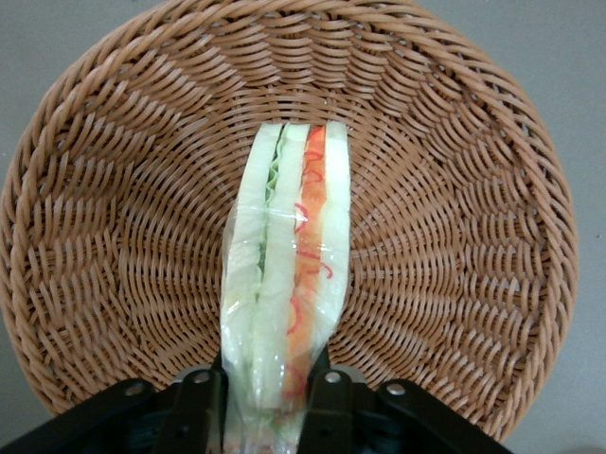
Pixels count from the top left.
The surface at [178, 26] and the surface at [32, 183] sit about 101 millimeters from each other.
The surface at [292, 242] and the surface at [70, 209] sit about 132 millimeters from each other.
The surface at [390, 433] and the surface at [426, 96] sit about 156 millimeters from each other.
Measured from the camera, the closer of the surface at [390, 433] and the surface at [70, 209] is the surface at [390, 433].
